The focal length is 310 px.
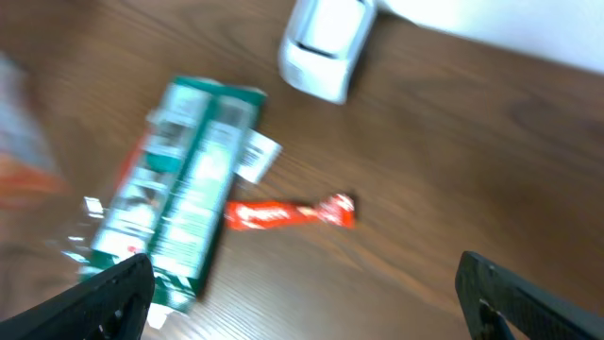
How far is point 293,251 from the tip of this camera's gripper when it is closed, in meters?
0.28

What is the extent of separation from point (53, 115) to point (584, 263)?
0.75 metres

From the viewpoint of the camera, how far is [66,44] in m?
0.55

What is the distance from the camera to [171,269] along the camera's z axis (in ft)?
1.16

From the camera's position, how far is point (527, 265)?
32.6 centimetres

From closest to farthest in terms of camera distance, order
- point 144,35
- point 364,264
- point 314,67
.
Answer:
point 364,264 → point 314,67 → point 144,35

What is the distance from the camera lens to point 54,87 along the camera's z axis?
0.52 meters

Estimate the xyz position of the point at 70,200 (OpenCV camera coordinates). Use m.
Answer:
(-0.335, 0.047, 0.444)

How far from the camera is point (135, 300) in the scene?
0.285 ft

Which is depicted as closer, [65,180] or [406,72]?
[406,72]

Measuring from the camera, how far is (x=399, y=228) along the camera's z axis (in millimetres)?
360

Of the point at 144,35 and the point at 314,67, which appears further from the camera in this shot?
the point at 144,35

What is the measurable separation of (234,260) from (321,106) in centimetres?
23.4

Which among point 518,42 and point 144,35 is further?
point 144,35

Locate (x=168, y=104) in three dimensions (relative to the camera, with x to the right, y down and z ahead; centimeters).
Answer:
(-18.6, -9.1, 43.5)

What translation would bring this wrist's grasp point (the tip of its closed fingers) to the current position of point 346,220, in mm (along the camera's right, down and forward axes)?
(55, 26, 261)

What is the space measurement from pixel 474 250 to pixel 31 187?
2.030 feet

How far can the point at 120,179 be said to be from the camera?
0.44 metres

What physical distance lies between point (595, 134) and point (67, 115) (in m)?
0.74

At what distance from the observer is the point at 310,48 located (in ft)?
1.26

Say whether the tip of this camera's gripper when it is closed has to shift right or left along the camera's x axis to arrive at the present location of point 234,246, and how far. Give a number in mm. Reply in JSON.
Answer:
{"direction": "left", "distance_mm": 81}

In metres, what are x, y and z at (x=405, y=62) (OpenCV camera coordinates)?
(0.150, -0.149, 0.430)

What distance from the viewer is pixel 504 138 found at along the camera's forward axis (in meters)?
0.37

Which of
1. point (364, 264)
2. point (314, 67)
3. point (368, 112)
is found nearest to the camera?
point (364, 264)

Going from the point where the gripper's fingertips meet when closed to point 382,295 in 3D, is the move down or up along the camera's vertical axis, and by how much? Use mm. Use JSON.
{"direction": "down", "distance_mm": 107}

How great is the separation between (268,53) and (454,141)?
11.66 inches

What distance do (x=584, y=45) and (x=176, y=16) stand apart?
59.5 cm
